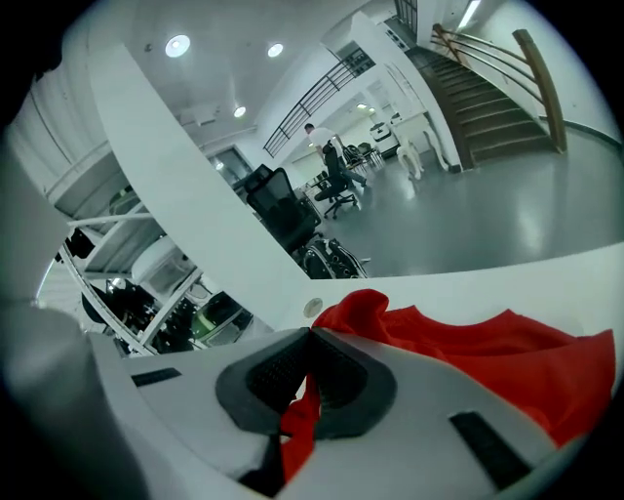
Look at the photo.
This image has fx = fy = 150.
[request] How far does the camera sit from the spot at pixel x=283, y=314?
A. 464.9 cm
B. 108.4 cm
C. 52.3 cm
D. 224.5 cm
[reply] C
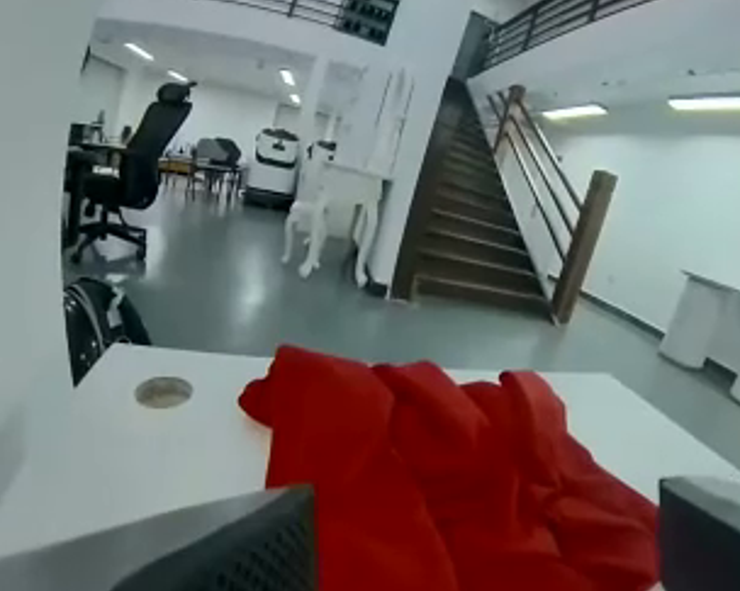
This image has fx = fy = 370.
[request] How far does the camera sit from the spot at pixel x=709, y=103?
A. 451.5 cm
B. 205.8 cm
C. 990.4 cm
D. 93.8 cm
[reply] B
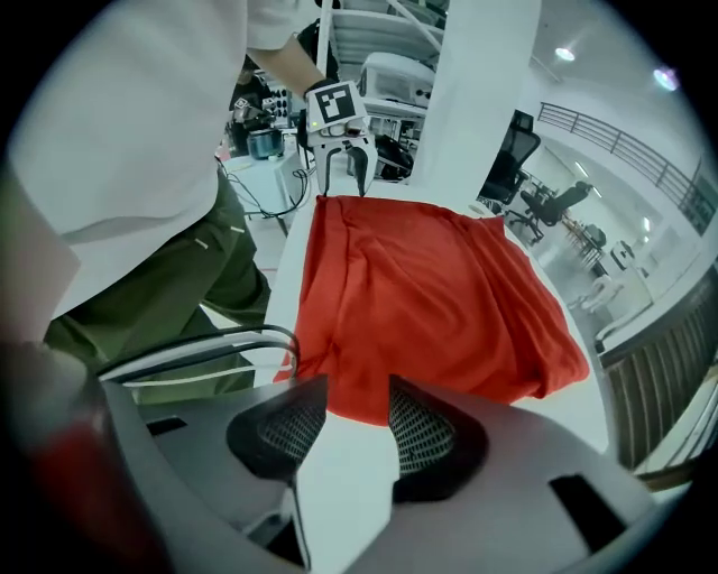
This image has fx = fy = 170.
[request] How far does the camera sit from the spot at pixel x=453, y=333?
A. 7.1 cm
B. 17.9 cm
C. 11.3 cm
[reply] B
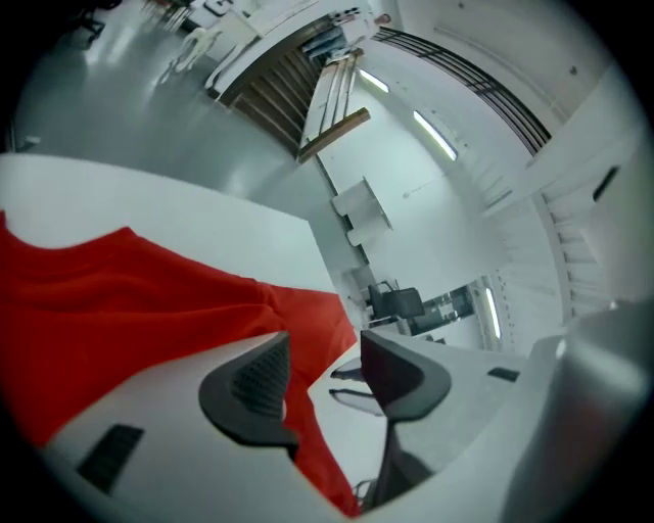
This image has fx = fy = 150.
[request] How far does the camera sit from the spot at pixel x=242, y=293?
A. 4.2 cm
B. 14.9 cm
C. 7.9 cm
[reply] B
